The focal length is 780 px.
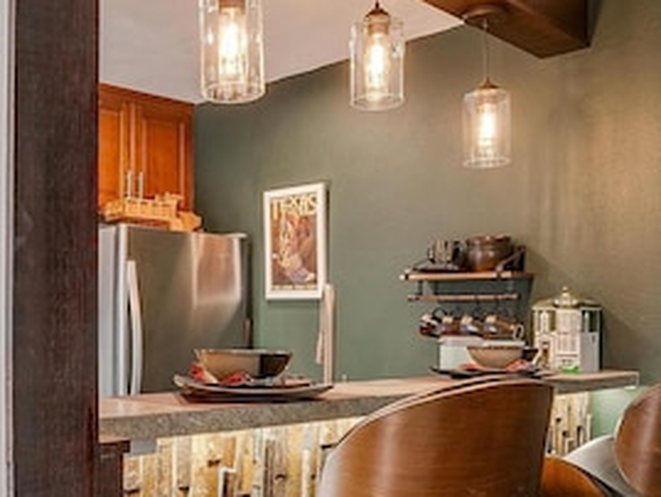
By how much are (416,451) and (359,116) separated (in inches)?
109

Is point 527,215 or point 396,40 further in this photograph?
point 527,215

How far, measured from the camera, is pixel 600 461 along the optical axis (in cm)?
215

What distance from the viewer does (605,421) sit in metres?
3.02

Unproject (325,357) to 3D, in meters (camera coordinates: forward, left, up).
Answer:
(2.25, 0.02, -0.31)

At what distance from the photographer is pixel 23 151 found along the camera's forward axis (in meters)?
0.99

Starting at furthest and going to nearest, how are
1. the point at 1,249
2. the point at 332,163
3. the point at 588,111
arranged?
the point at 332,163 → the point at 588,111 → the point at 1,249

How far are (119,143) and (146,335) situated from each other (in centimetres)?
108

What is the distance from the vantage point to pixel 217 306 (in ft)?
13.1

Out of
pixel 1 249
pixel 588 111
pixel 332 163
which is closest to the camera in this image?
pixel 1 249

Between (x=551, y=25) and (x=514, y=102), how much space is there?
422mm

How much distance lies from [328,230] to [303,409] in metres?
2.43

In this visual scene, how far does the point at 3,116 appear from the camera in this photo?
1.00m

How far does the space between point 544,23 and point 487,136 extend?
0.41 metres

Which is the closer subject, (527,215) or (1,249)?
(1,249)

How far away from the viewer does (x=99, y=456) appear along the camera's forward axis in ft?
3.46

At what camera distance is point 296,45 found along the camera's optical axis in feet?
12.1

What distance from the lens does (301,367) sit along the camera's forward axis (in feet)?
12.9

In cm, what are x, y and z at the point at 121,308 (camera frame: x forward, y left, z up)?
(358, 98, -28)

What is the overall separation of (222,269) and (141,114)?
97 cm

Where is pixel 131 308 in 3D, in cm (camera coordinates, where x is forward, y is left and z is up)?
(359, 94, -28)

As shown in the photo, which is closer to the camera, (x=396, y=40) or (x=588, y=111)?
(x=396, y=40)

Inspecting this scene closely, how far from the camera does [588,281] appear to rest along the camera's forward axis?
310 cm
